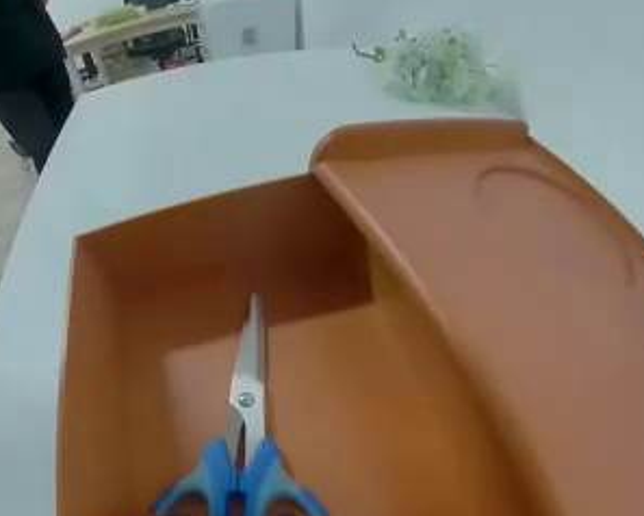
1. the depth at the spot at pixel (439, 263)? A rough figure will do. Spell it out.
Twelve centimetres.
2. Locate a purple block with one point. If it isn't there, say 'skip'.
skip
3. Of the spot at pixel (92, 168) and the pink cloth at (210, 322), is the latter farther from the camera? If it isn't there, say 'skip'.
skip
